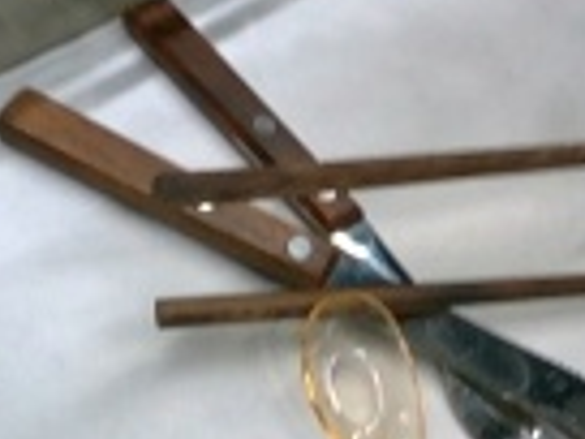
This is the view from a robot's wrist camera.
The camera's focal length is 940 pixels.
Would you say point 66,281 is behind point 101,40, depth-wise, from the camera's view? no
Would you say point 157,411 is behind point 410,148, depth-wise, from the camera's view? no
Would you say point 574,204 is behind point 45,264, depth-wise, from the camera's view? yes
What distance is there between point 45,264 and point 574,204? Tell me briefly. As the crow flies, point 45,264 to point 574,204 is 15.6 cm.
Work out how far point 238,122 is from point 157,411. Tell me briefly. The distance from point 238,122 to point 157,411 is 8.6 cm.
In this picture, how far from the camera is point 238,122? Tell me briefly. The camera sees point 238,122 at a depth of 26.3 cm.
